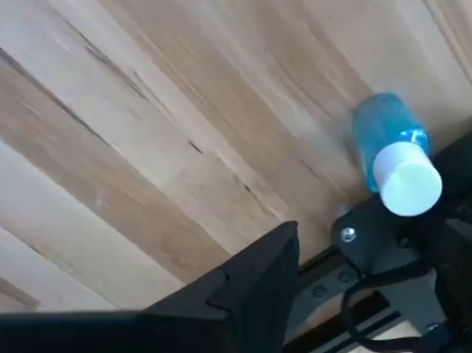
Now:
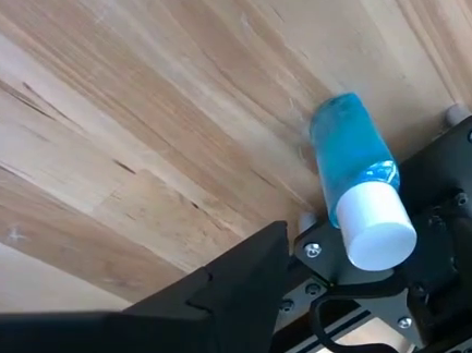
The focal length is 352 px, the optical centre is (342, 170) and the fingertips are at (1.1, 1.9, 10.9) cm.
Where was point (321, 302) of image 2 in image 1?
[352, 295]
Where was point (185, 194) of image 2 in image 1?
[241, 177]
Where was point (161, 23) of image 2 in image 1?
[241, 25]
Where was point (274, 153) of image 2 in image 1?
[320, 144]
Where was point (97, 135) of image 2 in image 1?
[179, 118]
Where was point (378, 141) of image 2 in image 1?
[412, 119]
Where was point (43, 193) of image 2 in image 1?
[128, 165]
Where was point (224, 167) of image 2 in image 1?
[276, 154]
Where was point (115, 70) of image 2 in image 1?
[200, 62]
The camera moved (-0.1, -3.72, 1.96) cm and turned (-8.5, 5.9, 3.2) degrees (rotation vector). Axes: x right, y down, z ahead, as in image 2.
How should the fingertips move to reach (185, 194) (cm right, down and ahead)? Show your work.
Match in image 1: (241, 177)
Lens distortion: small
With the camera's turn undone = (241, 177) rotated by (8.5, -5.9, -3.2) degrees = (199, 131)
Disparity in y = 131 − 194 = -63 px
Pixels from centre = 131 − 170 = -39 px
Depth = (focal length × move down − pixels from centre × move ahead) / disparity = (352 × (-3.72) − (-39) × 1.96) / (-63) = (-1309.44 − (-76.44)) / (-63) = -1233 / (-63) = 19.6 cm
Right of the camera = (x − centre x) × depth / focal length = (185 − 342) × 19.6 / 352 = -8.7 cm
Down from the camera = (y − centre y) × depth / focal length = (194 − 170) × 19.6 / 352 = 1.3 cm
From the fingertips = (right, down, depth) − fingertips = (-8.7, 1.3, 19.6) − (1.1, 1.9, 10.9) = (-9.8, -0.6, 8.7) cm
Between the fingers? no
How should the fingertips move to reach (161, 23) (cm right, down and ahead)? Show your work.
Match in image 1: (241, 25)
Lens distortion: small
With the camera's turn undone = (241, 25) rotated by (8.5, -5.9, -3.2) degrees = (180, -40)
Disparity in y = -40 − 23 = -63 px
Pixels from centre = -40 − 170 = -210 px
Depth = (focal length × move down − pixels from centre × move ahead) / disparity = (352 × (-3.72) − (-210) × 1.96) / (-63) = (-1309.44 − (-411.6)) / (-63) = -897.84 / (-63) = 14.3 cm
Right of the camera = (x − centre x) × depth / focal length = (161 − 342) × 14.3 / 352 = -7.4 cm
Down from the camera = (y − centre y) × depth / focal length = (23 − 170) × 14.3 / 352 = -6.0 cm
From the fingertips = (right, down, depth) − fingertips = (-7.4, -6.0, 14.3) − (1.1, 1.9, 10.9) = (-8.5, -7.9, 3.4) cm
Between the fingers? no
